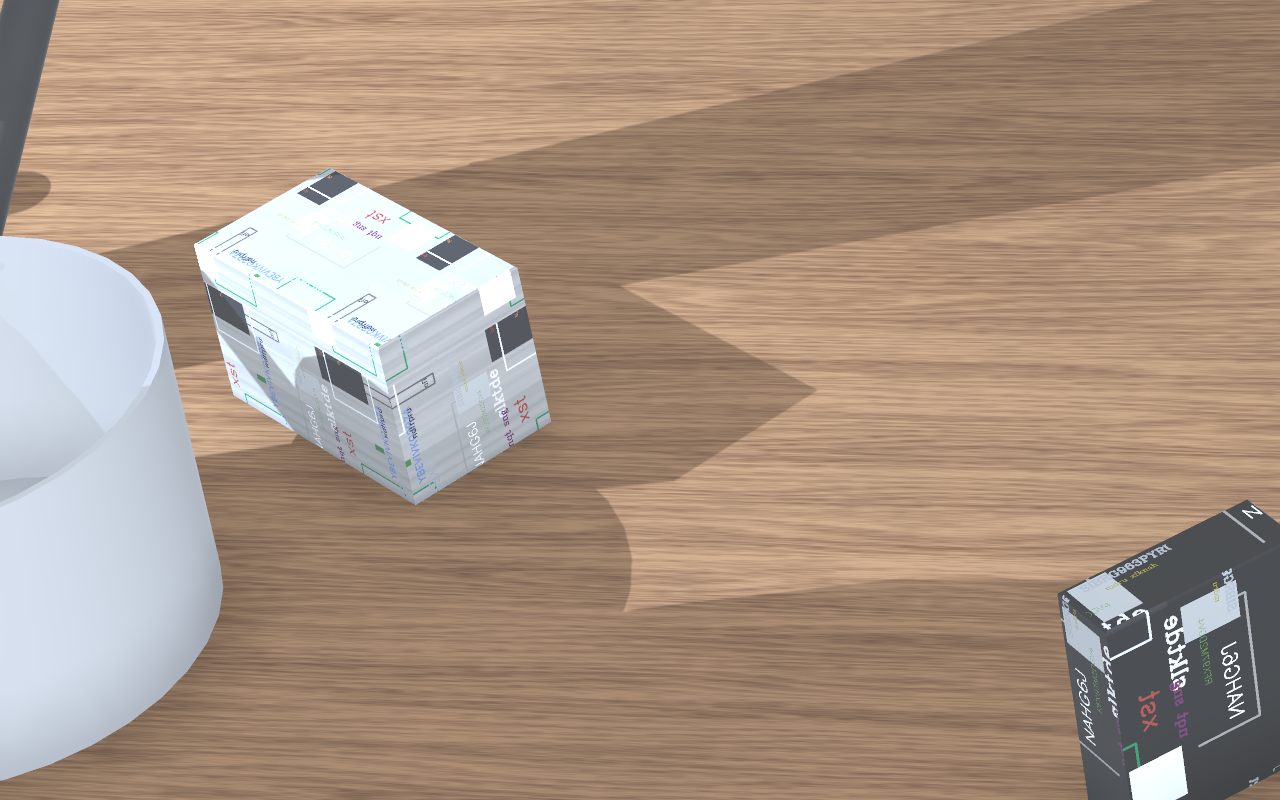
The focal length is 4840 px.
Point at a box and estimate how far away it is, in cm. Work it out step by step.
Location: (374, 334)
Edge pixels: (213, 233), (537, 429)
Apparent size = √((537 − 213)² + (429 − 233)²) = 379 px
Actual size ≈ 15.1 cm
Depth = focal length × actual size / apparent size = 4840 × 15.1 / 379 = 192.8 cm
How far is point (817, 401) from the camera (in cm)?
188.4
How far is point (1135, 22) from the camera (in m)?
2.077
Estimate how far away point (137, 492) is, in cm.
175.9
